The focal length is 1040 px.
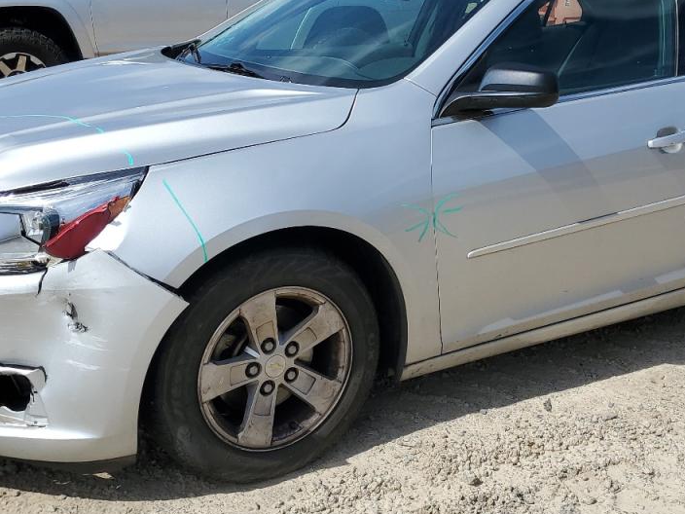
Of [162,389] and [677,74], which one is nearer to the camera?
[162,389]

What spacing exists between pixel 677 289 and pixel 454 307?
112cm

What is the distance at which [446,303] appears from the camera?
345 centimetres

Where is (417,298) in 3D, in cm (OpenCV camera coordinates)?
(25, 13, 337)

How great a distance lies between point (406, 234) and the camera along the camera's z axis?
3.28 metres

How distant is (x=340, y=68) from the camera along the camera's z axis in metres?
3.62

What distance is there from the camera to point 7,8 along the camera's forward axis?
8.77m

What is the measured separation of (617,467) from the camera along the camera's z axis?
11.0ft

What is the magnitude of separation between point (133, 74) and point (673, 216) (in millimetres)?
2088

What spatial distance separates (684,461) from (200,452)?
157 centimetres

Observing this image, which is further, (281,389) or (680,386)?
(680,386)

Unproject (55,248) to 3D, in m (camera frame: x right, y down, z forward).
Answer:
(-0.77, -0.02, 2.85)

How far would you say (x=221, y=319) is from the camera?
3.02 metres

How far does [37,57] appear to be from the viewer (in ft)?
29.3

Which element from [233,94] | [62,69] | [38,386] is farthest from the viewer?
[62,69]

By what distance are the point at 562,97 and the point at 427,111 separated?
578mm

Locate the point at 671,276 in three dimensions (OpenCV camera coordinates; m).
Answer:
(1.28, 0.08, 4.01)

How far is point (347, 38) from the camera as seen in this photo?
12.5 feet

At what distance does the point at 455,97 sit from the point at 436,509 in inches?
51.2

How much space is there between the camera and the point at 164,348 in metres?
2.96

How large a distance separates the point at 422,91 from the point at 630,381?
4.81 ft

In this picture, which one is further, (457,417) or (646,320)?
(646,320)

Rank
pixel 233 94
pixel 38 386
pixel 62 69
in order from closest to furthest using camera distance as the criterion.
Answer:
pixel 38 386 < pixel 233 94 < pixel 62 69
